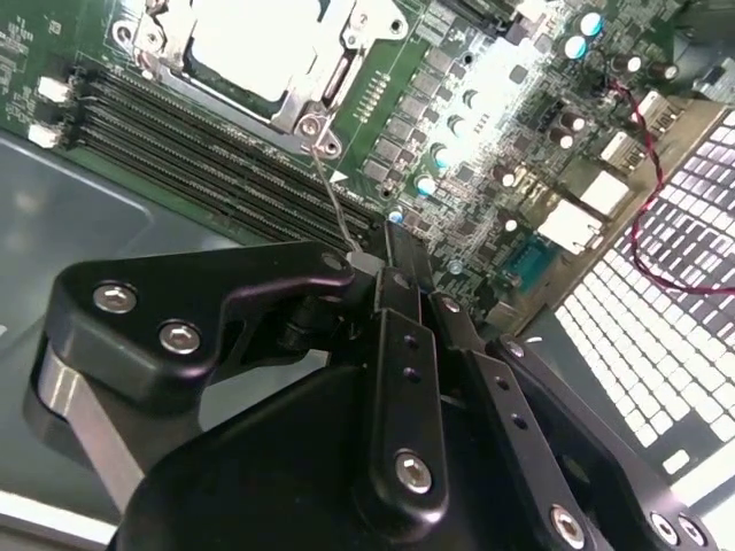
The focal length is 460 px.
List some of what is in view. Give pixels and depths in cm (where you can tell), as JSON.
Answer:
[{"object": "cpu", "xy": [255, 46], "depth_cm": 18.0}, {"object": "thin wire socket lever", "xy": [333, 195]}, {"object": "metal socket bracket", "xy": [308, 101], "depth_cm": 19.1}]

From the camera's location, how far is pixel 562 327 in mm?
193

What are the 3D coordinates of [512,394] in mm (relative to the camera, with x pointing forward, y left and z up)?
(91, -30, -24)

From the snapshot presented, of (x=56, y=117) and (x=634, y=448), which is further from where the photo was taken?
(x=56, y=117)

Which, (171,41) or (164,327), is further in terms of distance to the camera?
(171,41)

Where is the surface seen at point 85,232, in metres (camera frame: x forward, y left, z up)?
(0.178, 0.111, 0.016)

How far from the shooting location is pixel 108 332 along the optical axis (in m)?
0.065

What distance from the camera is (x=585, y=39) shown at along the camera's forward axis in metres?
0.182

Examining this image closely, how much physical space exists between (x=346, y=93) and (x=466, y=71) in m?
0.052

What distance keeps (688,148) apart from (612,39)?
0.055 meters

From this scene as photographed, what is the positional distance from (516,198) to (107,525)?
197 mm

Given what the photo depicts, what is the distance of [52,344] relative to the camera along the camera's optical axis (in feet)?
0.226

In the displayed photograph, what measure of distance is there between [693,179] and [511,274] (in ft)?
0.291

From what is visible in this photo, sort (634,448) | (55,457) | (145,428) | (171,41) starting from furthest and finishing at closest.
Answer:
(171,41)
(634,448)
(55,457)
(145,428)

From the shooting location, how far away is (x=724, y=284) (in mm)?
135

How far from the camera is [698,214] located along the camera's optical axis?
15.5 centimetres

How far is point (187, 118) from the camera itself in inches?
7.84

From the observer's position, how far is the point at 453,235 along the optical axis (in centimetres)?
22.6
